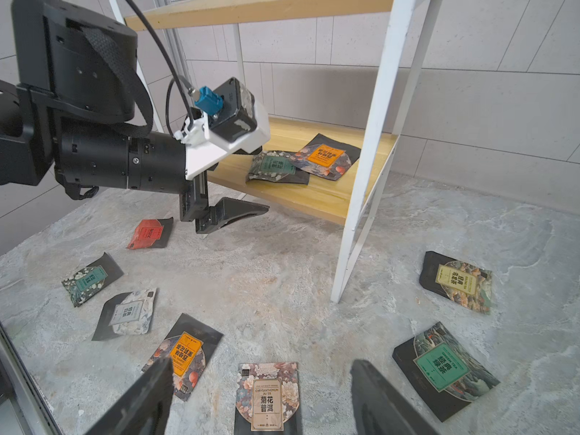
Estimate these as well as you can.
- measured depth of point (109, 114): 177 mm
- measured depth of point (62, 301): 385 mm
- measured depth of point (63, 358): 319 mm
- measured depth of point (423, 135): 578 mm
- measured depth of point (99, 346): 331 mm
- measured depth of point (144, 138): 215 mm
